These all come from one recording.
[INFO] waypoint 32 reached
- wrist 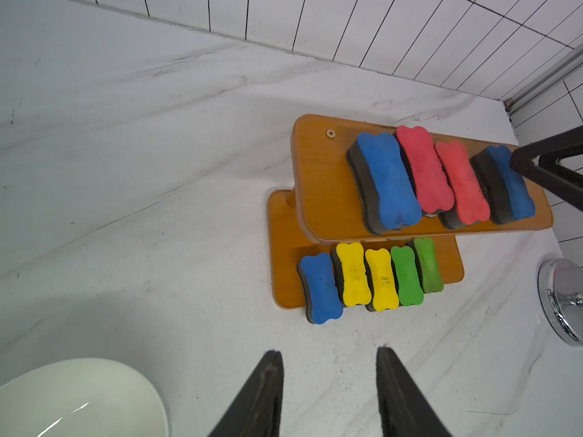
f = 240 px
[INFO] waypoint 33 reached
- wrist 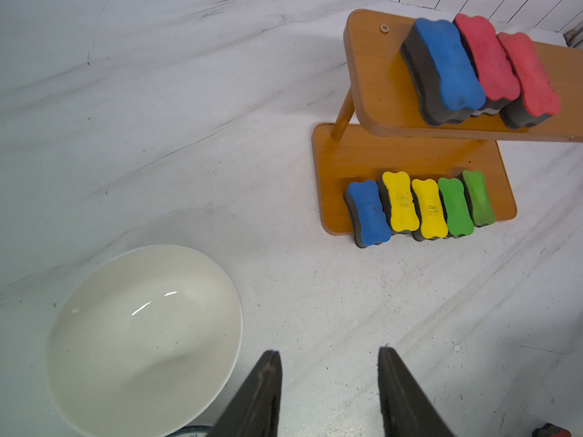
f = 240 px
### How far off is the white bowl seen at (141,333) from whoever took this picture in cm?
23.9

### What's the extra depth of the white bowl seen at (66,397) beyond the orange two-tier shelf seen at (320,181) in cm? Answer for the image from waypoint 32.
4.6

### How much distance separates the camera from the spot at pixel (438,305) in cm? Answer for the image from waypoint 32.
33.2

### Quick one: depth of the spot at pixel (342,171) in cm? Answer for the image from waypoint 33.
29.7

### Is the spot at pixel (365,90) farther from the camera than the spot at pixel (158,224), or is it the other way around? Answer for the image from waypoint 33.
spot at pixel (158,224)

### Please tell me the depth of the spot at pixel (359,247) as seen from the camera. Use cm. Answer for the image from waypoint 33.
28.3

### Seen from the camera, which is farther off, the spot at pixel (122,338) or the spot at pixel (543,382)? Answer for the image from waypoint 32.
spot at pixel (543,382)

